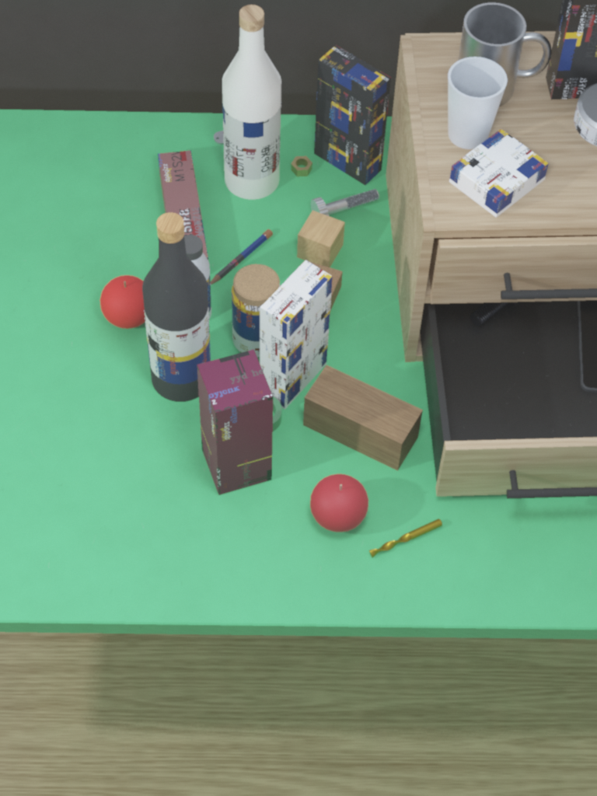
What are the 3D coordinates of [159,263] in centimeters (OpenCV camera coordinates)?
(-15.7, -15.3, 172.5)

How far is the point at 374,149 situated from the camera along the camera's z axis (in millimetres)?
2066

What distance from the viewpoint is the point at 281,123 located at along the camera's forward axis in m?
2.173

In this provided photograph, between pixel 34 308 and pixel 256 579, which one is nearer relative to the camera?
pixel 256 579

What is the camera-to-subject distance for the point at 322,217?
2.017 meters

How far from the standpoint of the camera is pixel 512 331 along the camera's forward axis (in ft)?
6.429

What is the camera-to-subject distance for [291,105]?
2.429 metres

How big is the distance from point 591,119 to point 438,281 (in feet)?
0.856

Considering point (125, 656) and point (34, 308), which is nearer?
point (34, 308)

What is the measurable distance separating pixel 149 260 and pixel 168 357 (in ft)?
0.807

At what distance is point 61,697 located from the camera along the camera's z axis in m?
2.525

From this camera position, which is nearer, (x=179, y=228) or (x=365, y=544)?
(x=179, y=228)

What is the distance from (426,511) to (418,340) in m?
0.244

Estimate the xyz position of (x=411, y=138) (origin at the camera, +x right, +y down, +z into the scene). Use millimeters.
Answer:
(135, -310, 1823)

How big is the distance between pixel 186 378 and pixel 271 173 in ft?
1.180

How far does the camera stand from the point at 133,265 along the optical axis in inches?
79.70

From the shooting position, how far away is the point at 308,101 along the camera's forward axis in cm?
242.2
